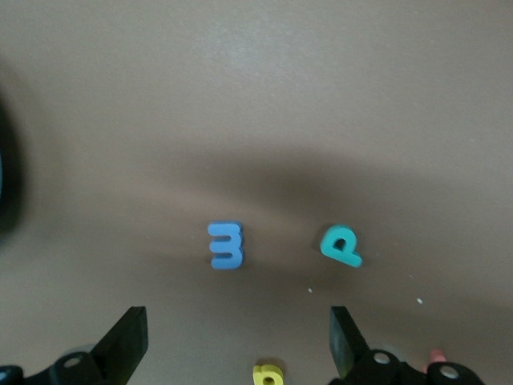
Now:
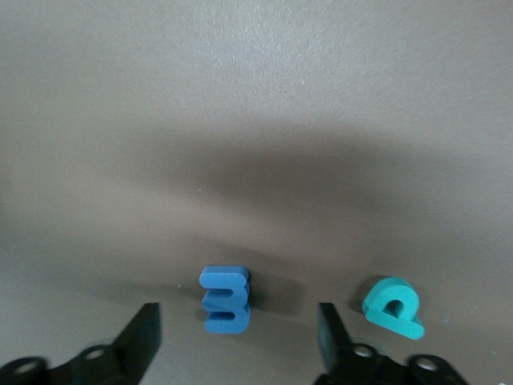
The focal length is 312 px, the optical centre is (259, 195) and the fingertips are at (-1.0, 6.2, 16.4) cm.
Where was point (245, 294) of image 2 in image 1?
[240, 239]
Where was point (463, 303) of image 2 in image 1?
[388, 241]
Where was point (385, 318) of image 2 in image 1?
[334, 251]
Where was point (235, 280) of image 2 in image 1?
[232, 229]
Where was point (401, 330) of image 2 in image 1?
[345, 260]
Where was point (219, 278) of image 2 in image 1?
[221, 228]
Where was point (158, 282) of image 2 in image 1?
[177, 237]
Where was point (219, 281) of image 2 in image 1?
[221, 230]
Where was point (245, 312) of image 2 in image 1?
[240, 252]
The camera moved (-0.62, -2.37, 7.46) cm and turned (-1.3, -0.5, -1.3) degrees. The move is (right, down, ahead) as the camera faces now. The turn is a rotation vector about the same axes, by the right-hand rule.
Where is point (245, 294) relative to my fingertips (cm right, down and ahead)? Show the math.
Same point in image 1: (240, 239)
Lens distortion: small
Without the rotation = (240, 239) rotated by (1.3, 0.5, 1.3) degrees = (242, 231)
Disparity in y = 231 - 294 = -63 px
Pixels from centre = 231 - 195 = 36 px
Depth = (focal length * move down - pixels from centre * move ahead) / disparity = (312 * (-2.37) - 36 * 7.46) / (-63) = (-739.44 - 268.56) / (-63) = -1008 / (-63) = 16.0 cm
Right of the camera = (x - centre x) * depth / focal length = (245 - 259) * 16.0 / 312 = -0.7 cm
Down from the camera = (y - centre y) * depth / focal length = (294 - 195) * 16.0 / 312 = 5.1 cm
Offset = (right, down, depth) - fingertips = (-0.7, 5.1, 16.0) - (-1.0, 6.2, 16.4) = (0.3, -1.1, -0.4) cm
Between the fingers? maybe
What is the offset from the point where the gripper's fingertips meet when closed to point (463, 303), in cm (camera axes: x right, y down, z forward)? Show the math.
Same point in image 1: (388, 241)
Lens distortion: small
Without the rotation = (388, 241) rotated by (1.3, 0.5, 1.3) degrees = (390, 237)
Disparity in x = 390 - 463 = -73 px
Pixels from centre = 390 - 259 = 131 px
Depth = (focal length * move right - pixels from centre * move ahead) / disparity = (312 * (-0.62) - 131 * 7.46) / (-73) = (-193.44 - 977.26) / (-73) = -1170.7 / (-73) = 16.0 cm
Right of the camera ≈ 10.6 cm
Down from the camera ≈ 5.6 cm
Offset = (right, down, depth) - fingertips = (10.6, 5.6, 16.0) - (-1.0, 6.2, 16.4) = (11.6, -0.6, -0.4) cm
Between the fingers? no
